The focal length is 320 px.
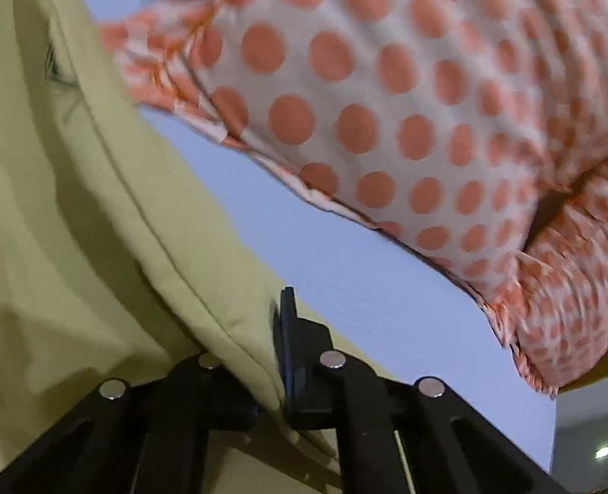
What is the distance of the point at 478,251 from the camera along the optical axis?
25.8cm

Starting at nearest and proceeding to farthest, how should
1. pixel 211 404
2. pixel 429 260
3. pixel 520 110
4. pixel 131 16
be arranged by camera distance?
pixel 211 404, pixel 131 16, pixel 520 110, pixel 429 260

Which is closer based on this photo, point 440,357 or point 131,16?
point 131,16

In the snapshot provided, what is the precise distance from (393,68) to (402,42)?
0.019 meters

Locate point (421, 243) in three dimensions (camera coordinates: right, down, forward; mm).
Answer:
(96, -2, 248)

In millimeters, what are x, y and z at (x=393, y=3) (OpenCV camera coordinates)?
(58, -141, 144)

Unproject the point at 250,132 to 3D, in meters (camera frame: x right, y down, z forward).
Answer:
(-0.031, -0.069, 0.181)

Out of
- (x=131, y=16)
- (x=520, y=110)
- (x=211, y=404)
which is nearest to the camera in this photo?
(x=211, y=404)

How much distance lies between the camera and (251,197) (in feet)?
0.585

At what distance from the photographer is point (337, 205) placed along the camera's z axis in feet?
0.712

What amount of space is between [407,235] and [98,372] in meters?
0.223

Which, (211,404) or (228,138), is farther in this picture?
(228,138)

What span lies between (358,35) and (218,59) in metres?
0.083

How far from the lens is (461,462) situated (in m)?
0.049

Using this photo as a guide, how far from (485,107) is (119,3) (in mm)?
286

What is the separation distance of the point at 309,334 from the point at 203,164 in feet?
0.373

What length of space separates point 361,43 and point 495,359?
0.371 metres

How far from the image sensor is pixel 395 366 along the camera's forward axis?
20.3 cm

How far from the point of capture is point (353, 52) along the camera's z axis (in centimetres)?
15.6

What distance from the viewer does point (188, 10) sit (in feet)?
0.535

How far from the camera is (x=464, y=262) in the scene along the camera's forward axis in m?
0.266

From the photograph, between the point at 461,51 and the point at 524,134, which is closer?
the point at 461,51

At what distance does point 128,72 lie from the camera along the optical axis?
145 millimetres
